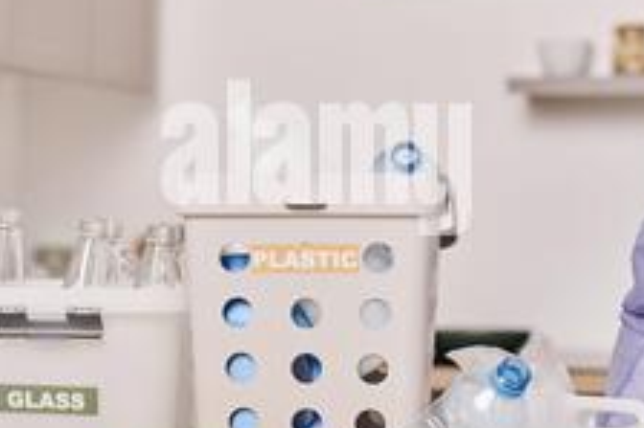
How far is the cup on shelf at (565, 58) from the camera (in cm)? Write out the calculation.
Endpoints: (537, 55), (594, 55)
Real size ≈ 13.6 cm
Size in the image = 594 - 537 = 57 px
Focal length ≈ 1530 px
Depth = focal length * real size / size in the image = 1530 * 13.6 / 57 = 365.1 cm
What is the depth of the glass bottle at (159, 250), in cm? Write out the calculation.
Endpoints: (159, 222), (159, 286)
Real size ≈ 6.2 cm
Size in the image = 286 - 222 = 64 px
Depth = focal length * real size / size in the image = 1530 * 6.2 / 64 = 148.2 cm
